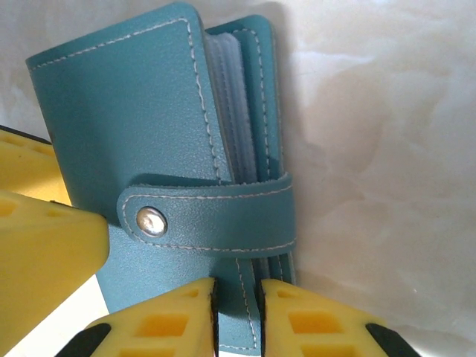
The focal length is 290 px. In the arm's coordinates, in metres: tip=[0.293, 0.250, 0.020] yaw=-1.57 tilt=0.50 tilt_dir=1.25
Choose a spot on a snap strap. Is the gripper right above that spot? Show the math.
Snap strap: pixel (236, 221)
Going straight down, the gripper lands at: (240, 292)
Gap right in the image ≈ 0.003 m
Gap up in the image ≈ 0.029 m
Image right, in the arm's axes = (cos(yaw), sin(yaw)) = (cos(-1.57), sin(-1.57)) = (0.001, -1.000)
Image up, in the arm's axes = (-sin(yaw), cos(yaw)) = (1.000, 0.001)
Move = gap right · image right + gap up · image up = 0.003 · (0.001, -1.000) + 0.029 · (1.000, 0.001) = (0.029, -0.003) m
Goal = tip + move = (0.293, 0.250) + (0.029, -0.003) = (0.322, 0.247) m
Distance to move = √(0.029² + (-0.003)²) = 0.029 m
Lined up (within 0.02 m)? 0.029 ≥ 0.02, so no
